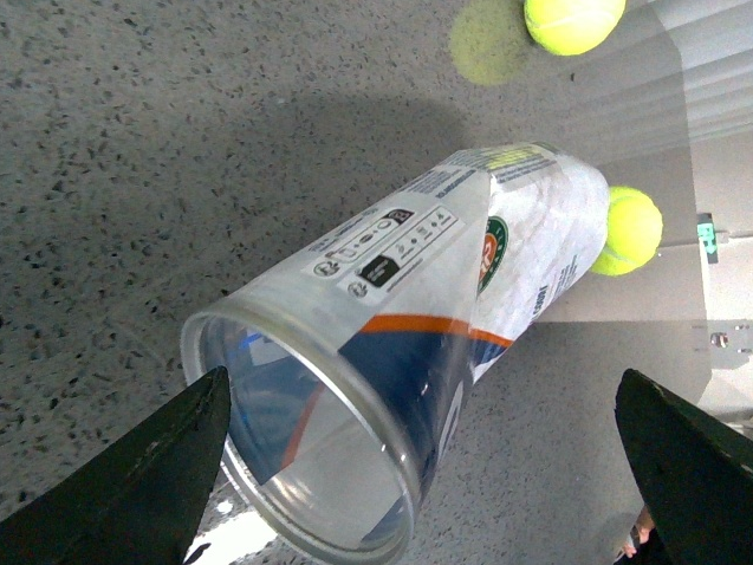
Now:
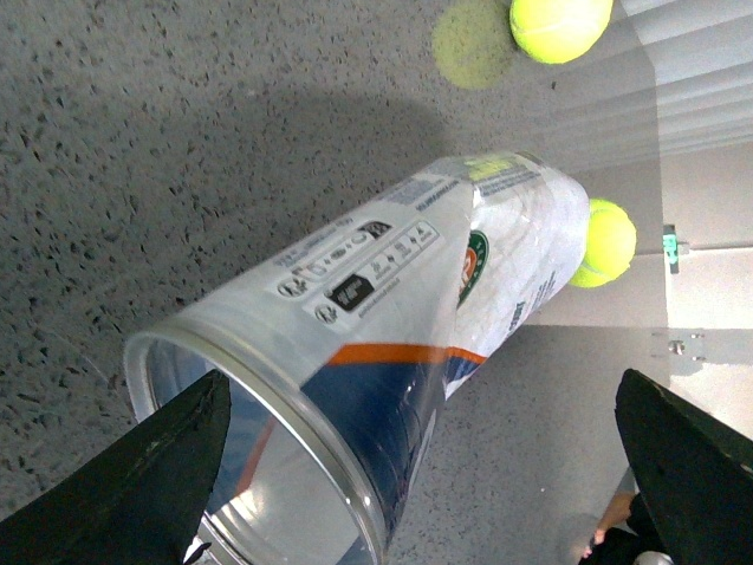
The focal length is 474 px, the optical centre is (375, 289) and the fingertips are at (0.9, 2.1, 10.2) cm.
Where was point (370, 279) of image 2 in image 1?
[396, 259]
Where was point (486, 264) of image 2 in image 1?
[506, 249]
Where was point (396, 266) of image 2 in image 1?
[419, 247]
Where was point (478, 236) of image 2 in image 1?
[497, 222]
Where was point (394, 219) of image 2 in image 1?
[415, 206]
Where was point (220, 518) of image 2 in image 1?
[269, 487]
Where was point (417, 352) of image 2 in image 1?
[442, 324]
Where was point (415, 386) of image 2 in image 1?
[441, 353]
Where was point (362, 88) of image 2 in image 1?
[382, 90]
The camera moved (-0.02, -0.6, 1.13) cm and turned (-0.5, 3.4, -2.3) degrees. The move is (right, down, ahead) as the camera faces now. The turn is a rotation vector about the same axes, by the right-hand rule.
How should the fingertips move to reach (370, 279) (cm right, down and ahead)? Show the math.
In image 1: (396, 259)
Lens distortion: small
With the camera's turn undone = (396, 259) rotated by (0.5, -3.4, 2.3) degrees = (369, 255)
Disparity in y = 255 − 279 = -24 px
Pixels from centre = 255 − 289 = -34 px
Depth = (focal length × move down − pixels from centre × move ahead) / disparity = (474 × (-0.6) − (-34) × 1.13) / (-24) = (-284.4 − (-38.42)) / (-24) = -245.98 / (-24) = 10.2 cm
Right of the camera = (x − centre x) × depth / focal length = (370 − 375) × 10.2 / 474 = -0.1 cm
Down from the camera = (y − centre y) × depth / focal length = (279 − 289) × 10.2 / 474 = -0.2 cm
From the fingertips = (right, down, depth) − fingertips = (-0.1, -0.2, 10.2) − (0.9, 2.1, 10.2) = (-1.0, -2.3, 0.0) cm
Is that point where the fingertips would close? no
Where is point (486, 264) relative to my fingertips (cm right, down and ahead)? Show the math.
In image 1: (506, 249)
Lens distortion: small
With the camera's turn undone = (506, 249) rotated by (0.5, -3.4, 2.3) degrees = (478, 250)
Disparity in y = 250 − 264 = -14 px
Pixels from centre = 250 − 289 = -39 px
Depth = (focal length × move down − pixels from centre × move ahead) / disparity = (474 × (-0.6) − (-39) × 1.13) / (-14) = (-284.4 − (-44.07)) / (-14) = -240.33 / (-14) = 17.2 cm
Right of the camera = (x − centre x) × depth / focal length = (486 − 375) × 17.2 / 474 = 4.0 cm
Down from the camera = (y − centre y) × depth / focal length = (264 − 289) × 17.2 / 474 = -0.9 cm
From the fingertips = (right, down, depth) − fingertips = (4.0, -0.9, 17.2) − (0.9, 2.1, 10.2) = (3.1, -3.0, 7.0) cm
Is that point where the fingertips would close? no
